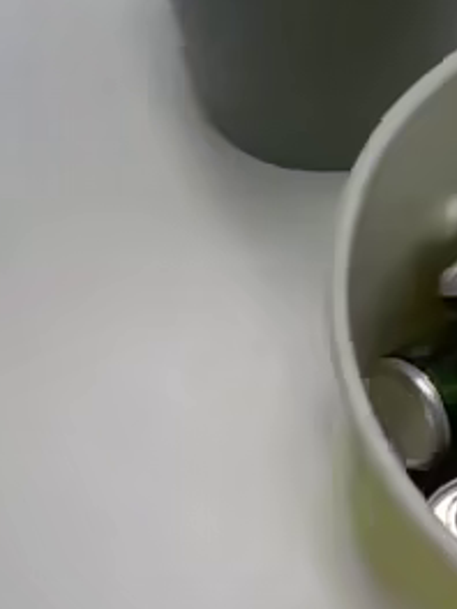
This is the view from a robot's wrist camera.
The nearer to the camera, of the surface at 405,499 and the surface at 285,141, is the surface at 405,499.
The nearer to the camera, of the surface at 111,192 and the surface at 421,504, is the surface at 421,504.
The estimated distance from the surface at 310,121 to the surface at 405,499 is 30.2 centimetres.
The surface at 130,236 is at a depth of 52.6 centimetres.
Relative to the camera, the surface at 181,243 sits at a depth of 52.4 centimetres.
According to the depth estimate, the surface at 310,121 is 49.4 centimetres from the camera.
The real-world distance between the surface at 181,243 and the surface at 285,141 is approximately 8.0 centimetres.
